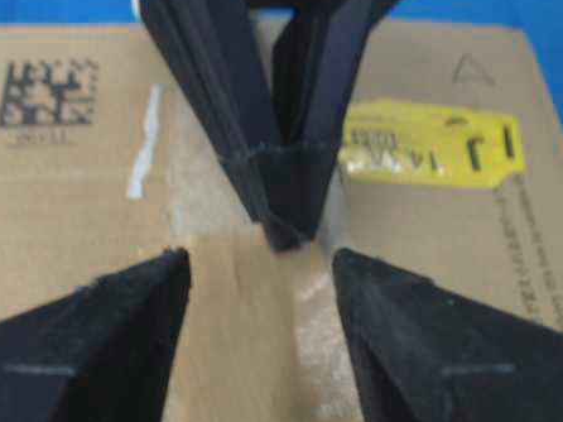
Q1. Tell me: the spot at pixel <241, 95> or the spot at pixel <552, 186>, which is nearer the camera?
A1. The spot at pixel <241, 95>

Q2. Estimate how far from the lens the spot at pixel <58, 125> is. Give it in cm.
A2. 25.2 centimetres

Q3. Between the spot at pixel <162, 61> and the spot at pixel <39, 157>, how far is it in cm?
A3. 5.4 centimetres

Q4. Compute the depth of the spot at pixel <81, 305> in camera coordinates. Give it in cm.
A4. 10.8 centimetres

Q5. how far away is the spot at pixel <350, 152> from the spot at pixel <58, 125>
Give it in cm.
A5. 9.0 centimetres

Q6. Based on this photo, what's the distance between the spot at pixel <81, 305> and the spot at pixel <241, 95> in cm?
A6. 9.2 centimetres

Q7. Is the spot at pixel <39, 157> out past 60 centimetres from the camera?
A7. Nope

Q8. Is it more than 60 centimetres from the camera to the spot at pixel <350, 152>?
A8. Nope

